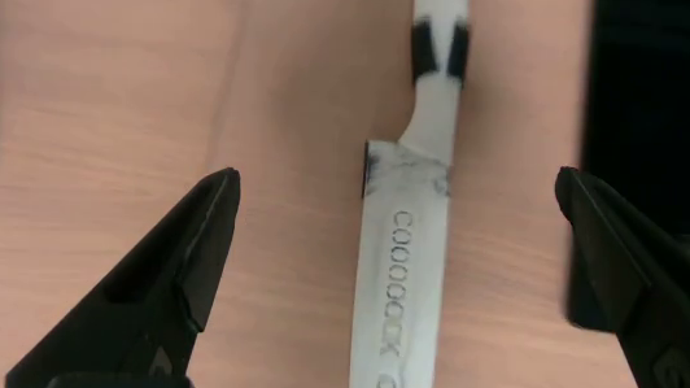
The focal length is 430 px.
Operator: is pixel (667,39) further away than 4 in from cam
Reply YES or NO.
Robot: YES
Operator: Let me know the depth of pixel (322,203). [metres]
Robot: 0.24 m
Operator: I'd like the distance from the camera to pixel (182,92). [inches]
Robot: 10 in
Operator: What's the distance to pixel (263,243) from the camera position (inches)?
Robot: 9 in
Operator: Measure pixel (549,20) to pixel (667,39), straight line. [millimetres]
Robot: 73 mm
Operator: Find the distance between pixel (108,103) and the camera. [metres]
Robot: 0.26 m
